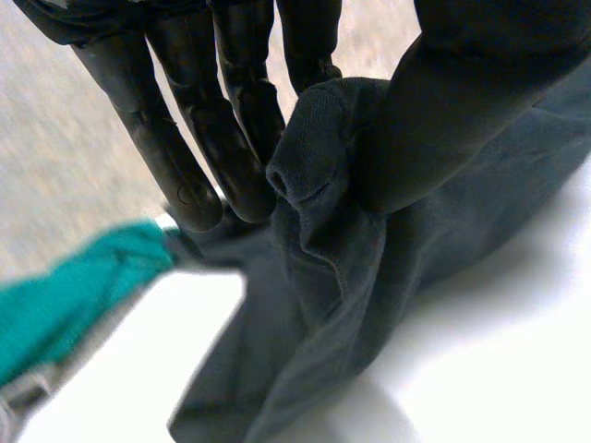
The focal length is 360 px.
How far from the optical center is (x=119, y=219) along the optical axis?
0.689 meters

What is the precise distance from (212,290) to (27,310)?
0.539 feet

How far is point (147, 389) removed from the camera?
10.96 inches

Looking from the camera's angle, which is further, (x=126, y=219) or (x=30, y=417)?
(x=126, y=219)

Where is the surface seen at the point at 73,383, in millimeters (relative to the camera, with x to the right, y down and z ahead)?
(-194, 138, 312)

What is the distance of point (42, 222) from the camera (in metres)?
0.634

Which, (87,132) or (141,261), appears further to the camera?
(87,132)

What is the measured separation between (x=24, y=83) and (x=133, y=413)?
1.910 feet

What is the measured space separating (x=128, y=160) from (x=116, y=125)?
0.208 ft

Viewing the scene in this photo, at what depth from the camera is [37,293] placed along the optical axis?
1.105 feet

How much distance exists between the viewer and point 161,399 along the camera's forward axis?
0.265 meters

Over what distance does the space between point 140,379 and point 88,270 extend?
5.84 inches

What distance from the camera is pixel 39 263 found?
2.118 ft

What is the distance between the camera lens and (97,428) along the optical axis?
261 millimetres

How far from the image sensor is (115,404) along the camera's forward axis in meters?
0.275

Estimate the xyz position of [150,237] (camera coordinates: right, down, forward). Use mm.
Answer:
(-175, 16, 431)

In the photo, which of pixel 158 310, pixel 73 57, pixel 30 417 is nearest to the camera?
pixel 30 417

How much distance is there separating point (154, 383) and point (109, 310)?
13.0 centimetres

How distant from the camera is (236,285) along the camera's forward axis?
362 mm

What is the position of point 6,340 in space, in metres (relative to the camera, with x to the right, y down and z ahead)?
(-0.244, 0.097, 0.302)

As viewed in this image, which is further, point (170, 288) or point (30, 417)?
point (170, 288)

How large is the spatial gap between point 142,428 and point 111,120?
564 mm

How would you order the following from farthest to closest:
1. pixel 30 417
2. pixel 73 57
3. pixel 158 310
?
pixel 73 57 > pixel 158 310 > pixel 30 417
